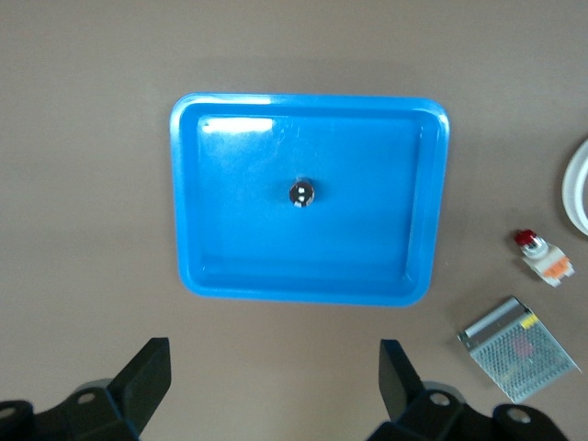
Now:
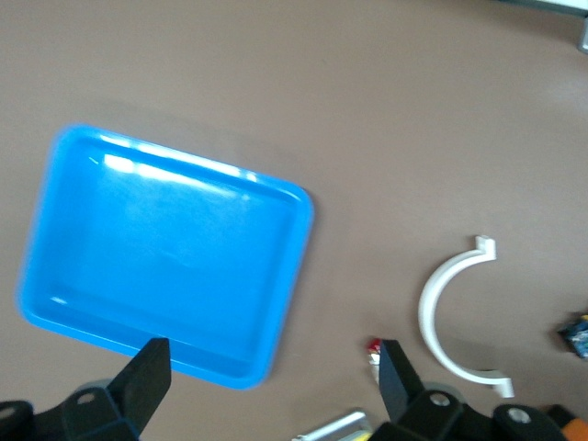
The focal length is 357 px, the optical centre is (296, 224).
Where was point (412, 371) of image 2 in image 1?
on the gripper
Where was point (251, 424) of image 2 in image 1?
[415, 331]
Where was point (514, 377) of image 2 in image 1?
out of view
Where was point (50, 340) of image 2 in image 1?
[215, 304]
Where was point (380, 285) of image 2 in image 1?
[520, 178]
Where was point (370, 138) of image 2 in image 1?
[491, 27]
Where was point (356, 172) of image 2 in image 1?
[481, 69]
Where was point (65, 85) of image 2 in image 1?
[156, 56]
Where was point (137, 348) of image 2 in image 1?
[303, 292]
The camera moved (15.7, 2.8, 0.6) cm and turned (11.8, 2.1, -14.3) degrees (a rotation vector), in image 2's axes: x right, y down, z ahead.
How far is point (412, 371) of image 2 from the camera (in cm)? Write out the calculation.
In image 1: it moves with the camera, so can't triangulate
Depth ≈ 12.2 cm
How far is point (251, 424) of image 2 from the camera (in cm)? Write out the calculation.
In image 1: (415, 331)
Lens distortion: small
Without the rotation = (415, 331) rotated by (-11.8, -2.1, 14.3) degrees = (369, 443)
Parallax in x = 369 - 251 = 118 px
Pixels from centre = 369 - 296 = 73 px
Depth = (focal length * move right - pixels from centre * move ahead) / parallax = (357 * 15.7 - 73 * 0.6) / 118 = (5604.9 - 43.8) / 118 = 5561.1 / 118 = 47.1 cm
